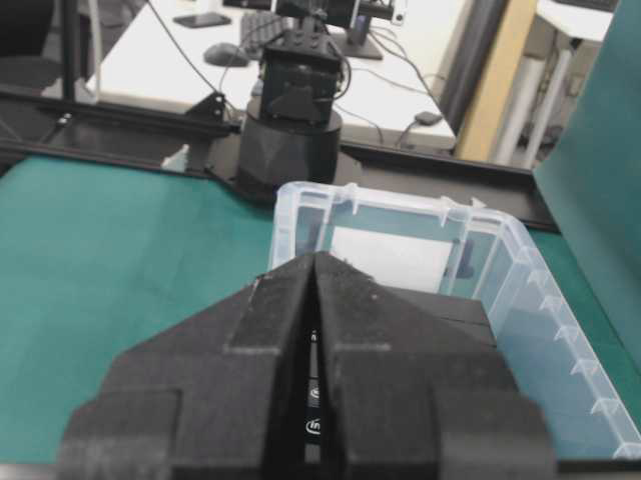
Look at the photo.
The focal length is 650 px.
So how far is the surface at (213, 119) from the surface at (247, 194), in centimetres? Digits only.

19.5

So how far is the surface at (361, 105) from the surface at (441, 146), in centimetres? Digits only.

17.0

So how far is the surface at (635, 129) from the surface at (36, 390), in centimetres? Digits only.

60.6

Order the surface at (247, 194) and the surface at (36, 390) by distance to the camera: which is closest?

surface at (36, 390)

